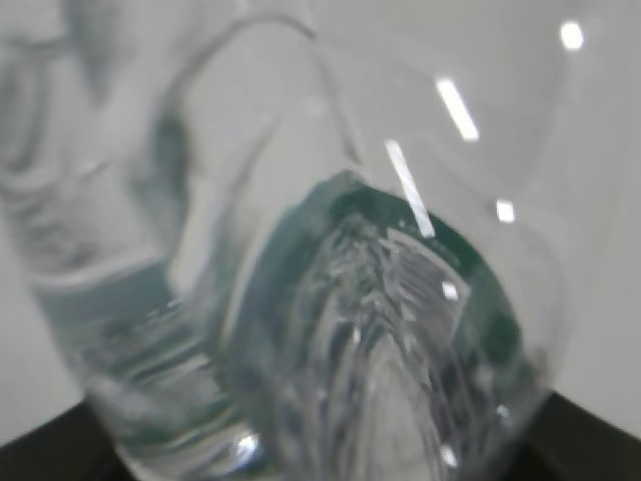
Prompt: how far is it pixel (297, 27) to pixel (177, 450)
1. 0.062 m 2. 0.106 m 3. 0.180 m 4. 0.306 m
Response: 4

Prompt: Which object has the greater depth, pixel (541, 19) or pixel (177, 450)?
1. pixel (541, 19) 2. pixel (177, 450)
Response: 1

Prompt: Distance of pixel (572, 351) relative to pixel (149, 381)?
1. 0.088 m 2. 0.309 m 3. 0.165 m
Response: 2

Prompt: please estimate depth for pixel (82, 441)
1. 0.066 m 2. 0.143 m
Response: 1

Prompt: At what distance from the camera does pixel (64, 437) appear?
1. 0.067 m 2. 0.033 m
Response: 1

